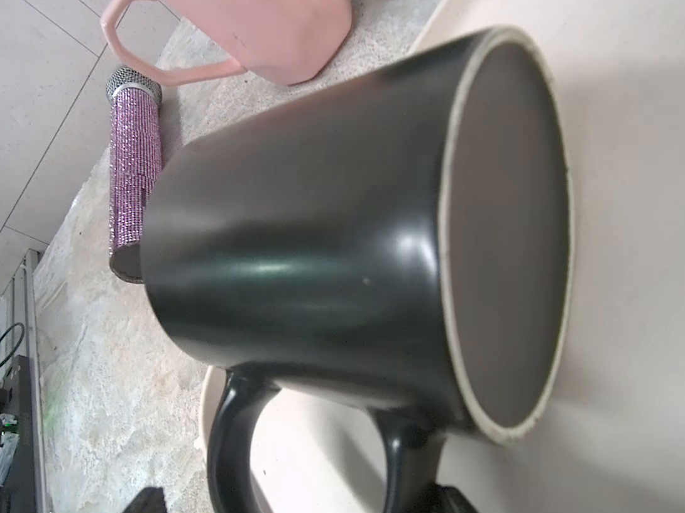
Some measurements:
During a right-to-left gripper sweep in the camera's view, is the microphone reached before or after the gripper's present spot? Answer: after
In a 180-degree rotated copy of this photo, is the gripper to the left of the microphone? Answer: yes
